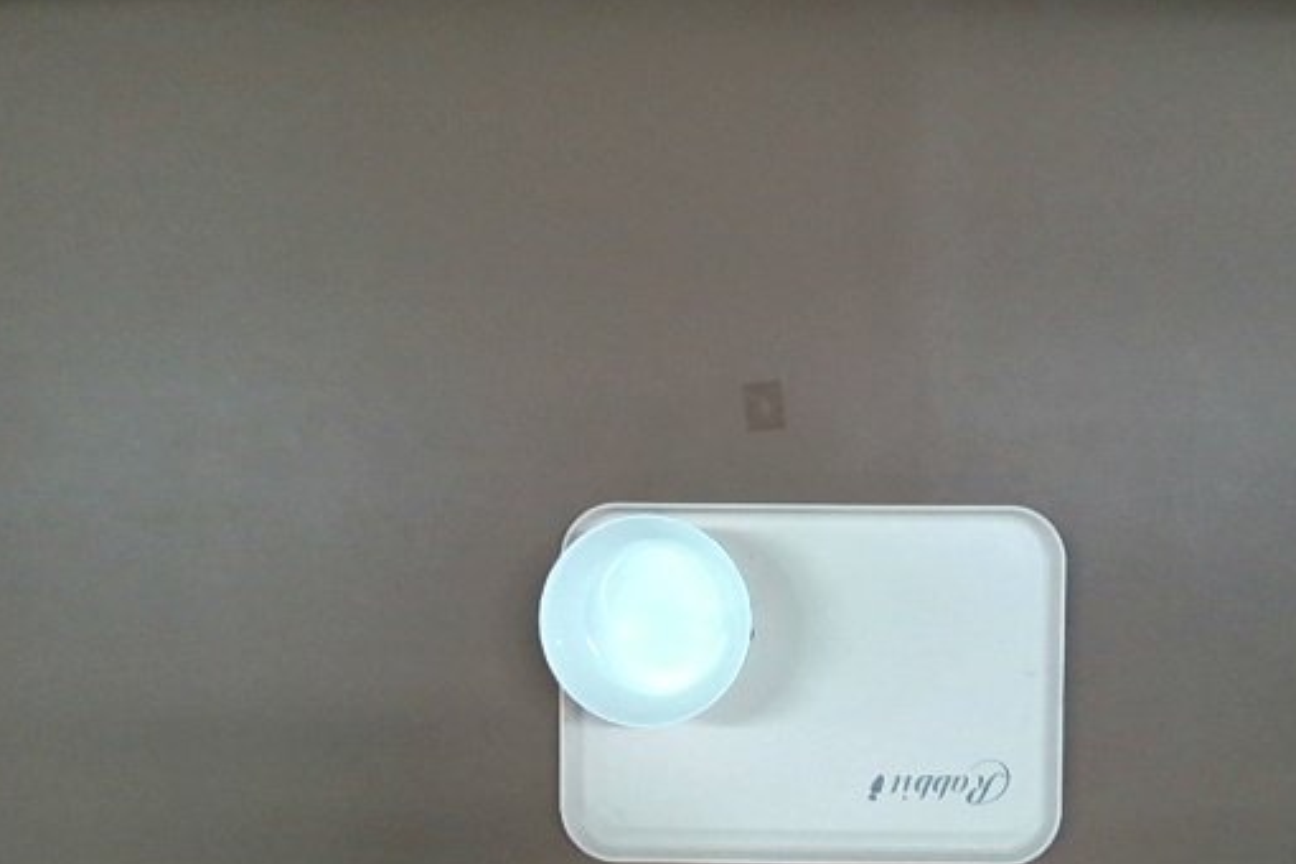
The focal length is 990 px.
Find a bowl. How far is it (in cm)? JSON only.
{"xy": [644, 598], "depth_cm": 58.8}
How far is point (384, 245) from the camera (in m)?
0.605
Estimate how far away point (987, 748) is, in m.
0.603
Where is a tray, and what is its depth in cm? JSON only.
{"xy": [888, 725], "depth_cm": 60.4}
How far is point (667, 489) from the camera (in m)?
0.605
